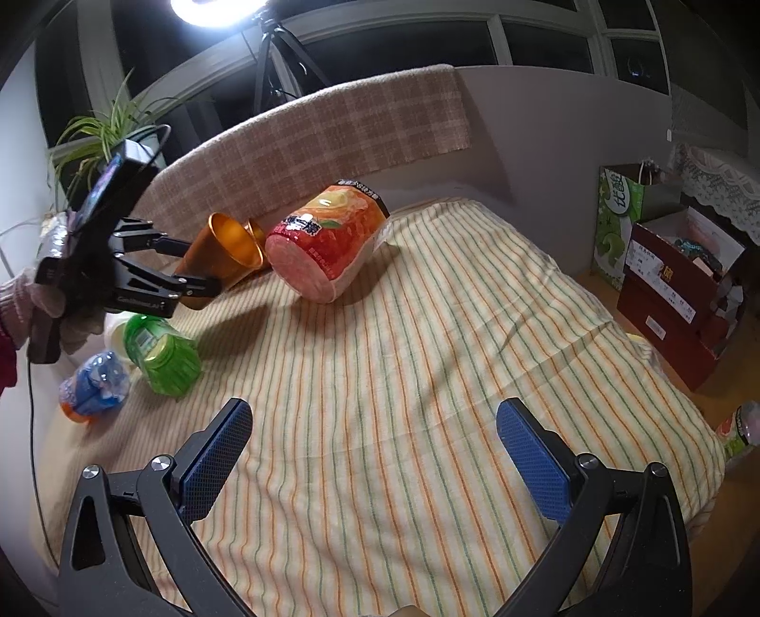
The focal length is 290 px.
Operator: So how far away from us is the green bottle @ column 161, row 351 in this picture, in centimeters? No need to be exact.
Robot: about 20 centimeters
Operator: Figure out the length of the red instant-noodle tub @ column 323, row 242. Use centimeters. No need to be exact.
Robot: about 12 centimeters
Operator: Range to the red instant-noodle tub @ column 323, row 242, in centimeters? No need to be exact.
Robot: about 21 centimeters
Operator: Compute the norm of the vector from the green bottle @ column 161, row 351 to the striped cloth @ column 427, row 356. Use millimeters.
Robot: about 220 millimeters
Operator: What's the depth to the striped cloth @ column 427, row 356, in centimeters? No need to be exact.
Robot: about 18 centimeters
